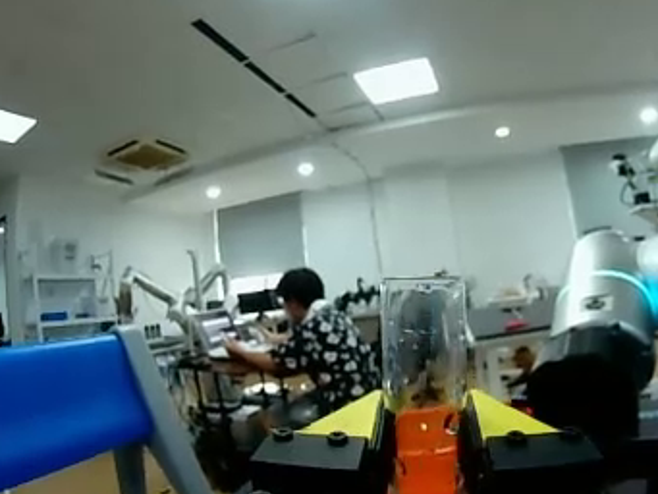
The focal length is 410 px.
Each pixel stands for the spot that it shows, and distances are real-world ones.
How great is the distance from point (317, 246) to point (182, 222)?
2.148 m

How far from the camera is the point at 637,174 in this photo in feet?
5.929

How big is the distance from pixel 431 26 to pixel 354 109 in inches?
52.63

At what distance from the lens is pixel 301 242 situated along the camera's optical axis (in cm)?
583.1

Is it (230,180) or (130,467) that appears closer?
(130,467)

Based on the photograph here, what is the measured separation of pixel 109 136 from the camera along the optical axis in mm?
3371

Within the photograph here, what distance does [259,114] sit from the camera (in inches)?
138.60

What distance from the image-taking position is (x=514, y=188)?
4.812 metres

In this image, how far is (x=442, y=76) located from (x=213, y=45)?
1.838 meters

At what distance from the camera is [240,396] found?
9.464ft

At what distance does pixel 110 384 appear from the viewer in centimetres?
22.4

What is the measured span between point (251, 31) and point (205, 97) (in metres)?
0.913

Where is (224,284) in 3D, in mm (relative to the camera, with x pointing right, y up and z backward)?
(-909, -319, -3463)

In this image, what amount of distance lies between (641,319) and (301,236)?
5.620 metres

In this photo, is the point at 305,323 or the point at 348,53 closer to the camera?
the point at 305,323

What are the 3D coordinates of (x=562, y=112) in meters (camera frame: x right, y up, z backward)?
(2.327, 1.402, -3.537)

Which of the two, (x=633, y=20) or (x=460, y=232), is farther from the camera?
(x=460, y=232)

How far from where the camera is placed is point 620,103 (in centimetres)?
322.1

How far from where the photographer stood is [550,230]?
4.608 meters

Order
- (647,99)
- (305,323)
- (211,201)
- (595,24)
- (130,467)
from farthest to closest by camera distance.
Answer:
(211,201)
(647,99)
(595,24)
(305,323)
(130,467)

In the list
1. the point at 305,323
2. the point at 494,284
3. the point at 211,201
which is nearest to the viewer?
the point at 305,323

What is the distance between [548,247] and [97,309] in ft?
18.358

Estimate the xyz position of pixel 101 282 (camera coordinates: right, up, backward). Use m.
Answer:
(-2.806, -0.423, -4.428)
